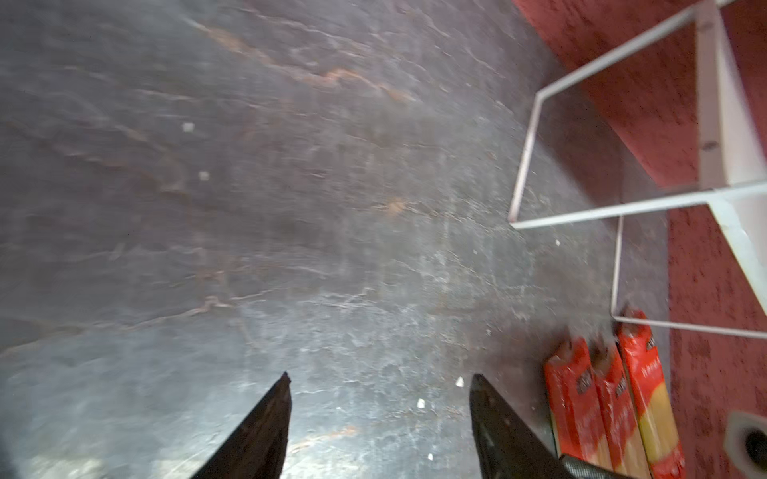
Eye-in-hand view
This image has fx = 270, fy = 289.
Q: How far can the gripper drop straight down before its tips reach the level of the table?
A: approximately 10.9 cm
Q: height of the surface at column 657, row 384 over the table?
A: approximately 2.8 cm
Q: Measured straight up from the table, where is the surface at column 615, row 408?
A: approximately 2.7 cm
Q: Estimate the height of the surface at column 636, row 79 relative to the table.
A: approximately 5.4 cm
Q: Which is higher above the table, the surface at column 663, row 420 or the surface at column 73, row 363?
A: the surface at column 663, row 420
